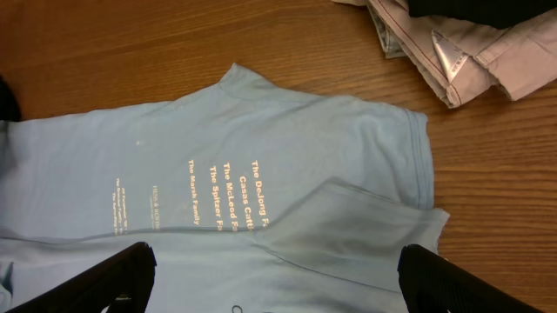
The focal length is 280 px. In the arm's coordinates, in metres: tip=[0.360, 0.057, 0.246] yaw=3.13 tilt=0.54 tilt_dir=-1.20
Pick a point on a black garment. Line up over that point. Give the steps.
Black garment: pixel (498, 13)
Where the gripper would land: (322, 198)
Offset right in the picture ≈ 0.139 m
Offset up in the picture ≈ 0.152 m
Picture right, in the arm's axes = (cos(yaw), sin(yaw)) = (cos(3.13), sin(3.13)) = (-1.000, 0.012)
Picture up, in the arm's axes = (-sin(yaw), cos(yaw)) = (-0.012, -1.000)
Move = offset right × picture right + offset up × picture up = 0.139 × (-1.000, 0.012) + 0.152 × (-0.012, -1.000) = (-0.141, -0.150) m
Goal = tip + move = (0.360, 0.057) + (-0.141, -0.150) = (0.219, -0.093) m
Length of the move = √((-0.141)² + (-0.150)²) = 0.206 m
Lined up already (within 0.02 m)? 0.206 ≥ 0.02, so no
